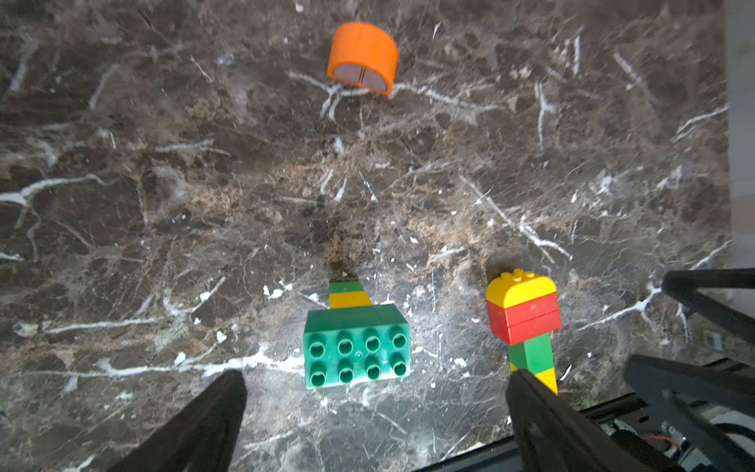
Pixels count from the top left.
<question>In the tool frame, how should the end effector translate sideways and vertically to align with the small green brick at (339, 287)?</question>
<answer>left by 32 mm, down by 65 mm</answer>
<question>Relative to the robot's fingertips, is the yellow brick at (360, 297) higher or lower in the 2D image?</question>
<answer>higher</answer>
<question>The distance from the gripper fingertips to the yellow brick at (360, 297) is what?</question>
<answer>124 mm</answer>
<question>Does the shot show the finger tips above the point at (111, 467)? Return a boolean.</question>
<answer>true</answer>
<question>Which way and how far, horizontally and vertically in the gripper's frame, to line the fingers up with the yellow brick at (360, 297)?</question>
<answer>left by 11 mm, down by 53 mm</answer>
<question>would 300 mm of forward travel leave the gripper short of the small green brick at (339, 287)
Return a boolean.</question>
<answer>false</answer>
